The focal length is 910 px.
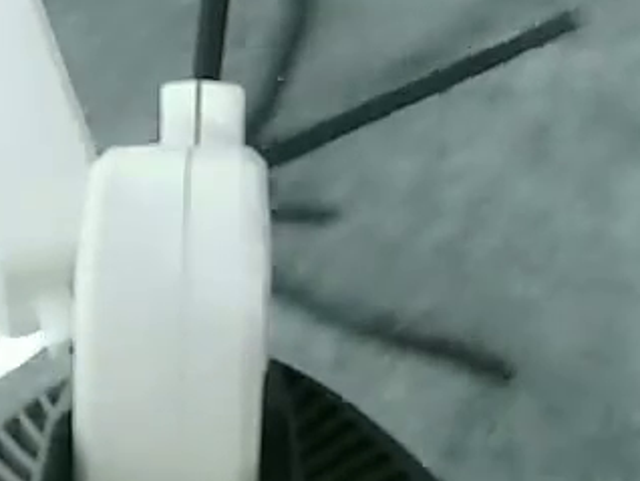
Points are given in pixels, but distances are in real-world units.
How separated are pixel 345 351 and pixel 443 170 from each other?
0.182 ft

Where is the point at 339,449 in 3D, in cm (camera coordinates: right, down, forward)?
(0.2, 2.5, 11.2)

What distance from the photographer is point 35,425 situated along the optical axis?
0.109 metres

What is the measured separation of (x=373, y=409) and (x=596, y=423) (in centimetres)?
5.9

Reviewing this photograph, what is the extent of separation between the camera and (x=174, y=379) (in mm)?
105

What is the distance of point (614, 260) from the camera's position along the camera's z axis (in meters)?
0.242

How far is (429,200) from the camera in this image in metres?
0.235

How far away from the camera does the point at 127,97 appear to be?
22.3cm

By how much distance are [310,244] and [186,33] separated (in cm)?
6.3

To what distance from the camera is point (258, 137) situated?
0.228 meters

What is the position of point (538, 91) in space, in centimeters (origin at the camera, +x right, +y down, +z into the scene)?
(5.1, -3.6, 22.7)

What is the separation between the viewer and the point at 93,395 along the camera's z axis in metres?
0.105

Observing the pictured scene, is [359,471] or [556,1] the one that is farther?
[556,1]

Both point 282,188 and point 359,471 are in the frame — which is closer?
point 359,471

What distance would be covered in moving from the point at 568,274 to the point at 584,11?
6.6 centimetres

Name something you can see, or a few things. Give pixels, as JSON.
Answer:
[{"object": "plug", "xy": [170, 304]}]

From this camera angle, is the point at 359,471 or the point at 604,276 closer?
the point at 359,471

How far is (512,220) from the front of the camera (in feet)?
0.779
